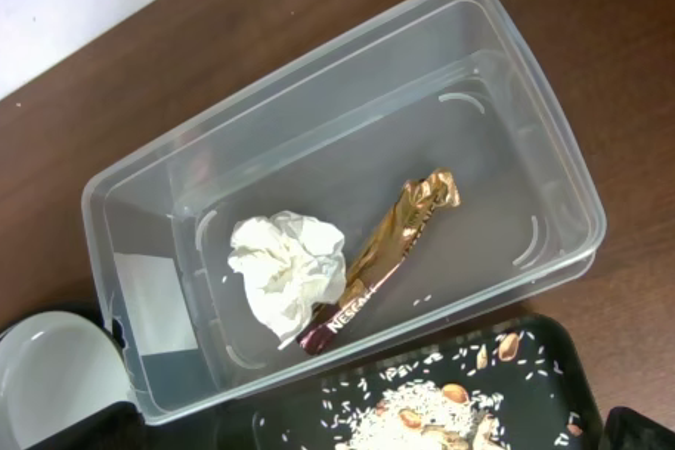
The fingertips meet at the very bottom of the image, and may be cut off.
What is the Euclidean distance from the gripper fingertips to the tissue?
26.6 cm
